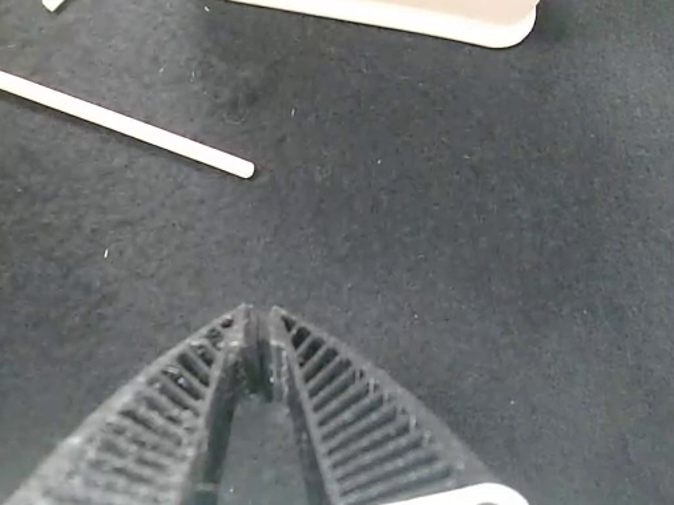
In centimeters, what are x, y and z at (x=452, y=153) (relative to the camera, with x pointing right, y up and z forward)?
(4.2, 3.6, 22.1)

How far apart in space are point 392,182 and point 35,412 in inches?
5.26

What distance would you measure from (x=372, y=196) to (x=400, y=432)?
122 mm

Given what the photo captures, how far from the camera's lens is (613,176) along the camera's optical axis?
0.232 meters

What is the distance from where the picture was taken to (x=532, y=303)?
209 millimetres

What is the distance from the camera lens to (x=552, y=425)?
19.7 centimetres

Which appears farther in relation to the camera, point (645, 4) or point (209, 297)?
point (645, 4)

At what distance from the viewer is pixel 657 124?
243mm

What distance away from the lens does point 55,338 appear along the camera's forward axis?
0.575 feet

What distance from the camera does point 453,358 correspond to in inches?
7.77

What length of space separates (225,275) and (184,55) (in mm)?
83

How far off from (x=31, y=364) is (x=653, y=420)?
0.196 m

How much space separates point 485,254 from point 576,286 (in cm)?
3.4

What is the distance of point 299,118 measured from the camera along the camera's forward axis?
0.213m

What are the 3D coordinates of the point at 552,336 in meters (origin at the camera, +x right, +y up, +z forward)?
(0.072, -0.028, 0.206)

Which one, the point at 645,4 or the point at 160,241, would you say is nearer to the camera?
the point at 160,241

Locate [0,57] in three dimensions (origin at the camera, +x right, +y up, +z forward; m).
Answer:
(-0.113, 0.066, 0.199)

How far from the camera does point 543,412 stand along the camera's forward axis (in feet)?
0.648

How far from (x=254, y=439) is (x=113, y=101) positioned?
0.394ft

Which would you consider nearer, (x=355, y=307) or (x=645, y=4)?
(x=355, y=307)

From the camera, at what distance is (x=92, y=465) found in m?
0.086
